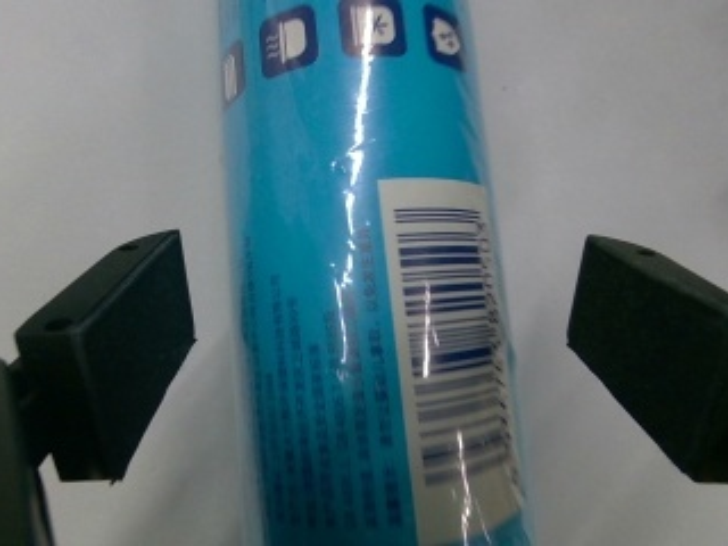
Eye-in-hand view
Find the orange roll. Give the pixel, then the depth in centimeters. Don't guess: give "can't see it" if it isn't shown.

can't see it

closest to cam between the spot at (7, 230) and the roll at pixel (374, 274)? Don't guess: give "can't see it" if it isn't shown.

the roll at pixel (374, 274)

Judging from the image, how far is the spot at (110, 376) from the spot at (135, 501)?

approx. 7.8 cm

